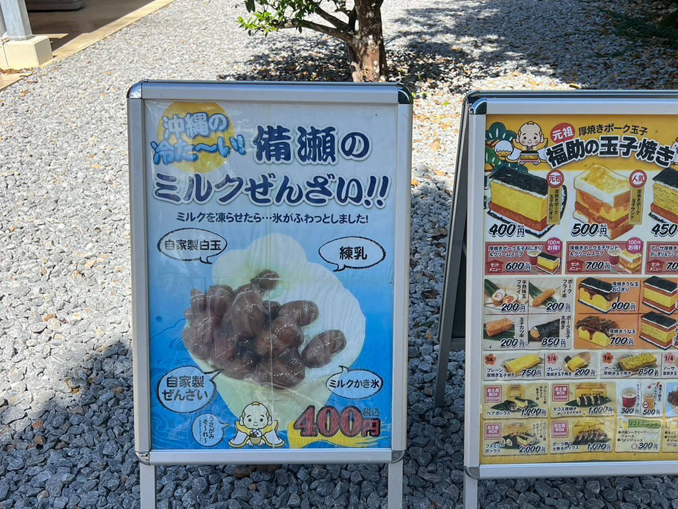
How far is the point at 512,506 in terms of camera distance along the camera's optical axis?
2.53m

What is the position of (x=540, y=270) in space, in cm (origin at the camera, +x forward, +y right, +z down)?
(214, 56, 4)

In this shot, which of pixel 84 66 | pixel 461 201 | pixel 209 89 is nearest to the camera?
pixel 209 89

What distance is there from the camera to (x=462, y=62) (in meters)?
8.11

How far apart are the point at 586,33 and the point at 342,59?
2.92 meters

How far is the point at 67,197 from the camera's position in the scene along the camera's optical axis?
16.7 ft

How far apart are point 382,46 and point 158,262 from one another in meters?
5.24

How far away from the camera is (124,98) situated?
24.1 ft

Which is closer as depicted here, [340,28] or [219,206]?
[219,206]

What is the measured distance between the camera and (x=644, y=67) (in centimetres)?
727

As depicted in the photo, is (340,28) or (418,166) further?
(340,28)

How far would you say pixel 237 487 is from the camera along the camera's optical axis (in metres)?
2.66

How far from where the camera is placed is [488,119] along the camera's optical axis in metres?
2.02

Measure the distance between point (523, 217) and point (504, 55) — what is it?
668cm

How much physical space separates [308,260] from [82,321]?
191 centimetres

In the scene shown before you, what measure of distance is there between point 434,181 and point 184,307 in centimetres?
316

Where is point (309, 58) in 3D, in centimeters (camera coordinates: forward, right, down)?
(841, -32, -212)

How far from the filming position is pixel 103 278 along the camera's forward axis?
4071 mm

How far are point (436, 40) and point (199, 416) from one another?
7707mm

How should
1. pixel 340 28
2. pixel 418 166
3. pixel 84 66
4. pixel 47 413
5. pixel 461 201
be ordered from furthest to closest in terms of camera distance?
pixel 84 66
pixel 340 28
pixel 418 166
pixel 47 413
pixel 461 201

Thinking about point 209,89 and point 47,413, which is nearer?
point 209,89

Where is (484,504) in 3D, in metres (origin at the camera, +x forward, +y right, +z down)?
(2.54, 0.48, 0.81)

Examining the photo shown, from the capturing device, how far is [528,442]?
225 cm
